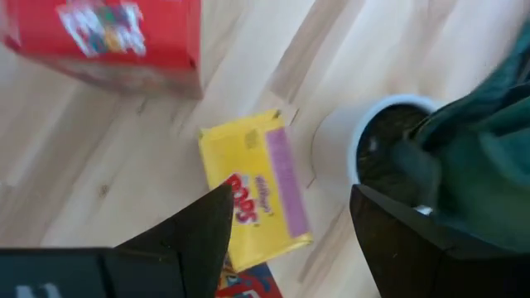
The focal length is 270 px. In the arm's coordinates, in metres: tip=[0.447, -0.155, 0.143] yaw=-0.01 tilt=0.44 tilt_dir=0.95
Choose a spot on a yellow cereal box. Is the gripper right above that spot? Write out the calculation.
Yellow cereal box: pixel (254, 144)
Going straight down, the gripper lands at: (240, 170)
Error right in the image: about -0.006 m (as if seen from straight overhead; perspective puts the point's pixel right of the landing spot)
Error up in the image: about 0.022 m
Image right, in the arm's axes = (cos(yaw), sin(yaw)) = (cos(-0.01), sin(-0.01)) = (1.000, -0.010)
Image up, in the arm's axes = (-sin(yaw), cos(yaw)) = (0.010, 1.000)
Move = error right * image right + error up * image up = -0.006 * (1.000, -0.010) + 0.022 * (0.010, 1.000) = (-0.006, 0.022) m
Target = tip + move = (0.447, -0.155) + (-0.006, 0.022) = (0.441, -0.133) m
Distance to move = sqrt((-0.006)^2 + 0.022^2) = 0.023 m
Lined up (within 0.02 m)? 0.023 >= 0.02, so no
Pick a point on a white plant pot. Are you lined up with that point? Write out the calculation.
White plant pot: pixel (343, 127)
Going straight down, the gripper lands at: (240, 170)
Error right in the image: about 0.073 m
Error up in the image: about 0.037 m
Image right, in the arm's axes = (cos(yaw), sin(yaw)) = (cos(-0.01), sin(-0.01)) = (1.000, -0.010)
Image up, in the arm's axes = (-sin(yaw), cos(yaw)) = (0.010, 1.000)
Move = error right * image right + error up * image up = 0.073 * (1.000, -0.010) + 0.037 * (0.010, 1.000) = (0.073, 0.036) m
Target = tip + move = (0.447, -0.155) + (0.073, 0.036) = (0.520, -0.119) m
Distance to move = sqrt(0.073^2 + 0.036^2) = 0.081 m
Lined up (within 0.02 m)? 0.081 >= 0.02, so no
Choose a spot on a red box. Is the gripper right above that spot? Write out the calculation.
Red box: pixel (122, 44)
Going straight down, the gripper lands at: (240, 170)
Error right in the image: about -0.068 m
Error up in the image: about 0.061 m
Image right, in the arm's axes = (cos(yaw), sin(yaw)) = (cos(-0.01), sin(-0.01)) = (1.000, -0.010)
Image up, in the arm's axes = (-sin(yaw), cos(yaw)) = (0.010, 1.000)
Move = error right * image right + error up * image up = -0.068 * (1.000, -0.010) + 0.061 * (0.010, 1.000) = (-0.067, 0.062) m
Target = tip + move = (0.447, -0.155) + (-0.067, 0.062) = (0.380, -0.093) m
Distance to move = sqrt((-0.067)^2 + 0.062^2) = 0.091 m
Lined up (within 0.02 m)? 0.091 >= 0.02, so no
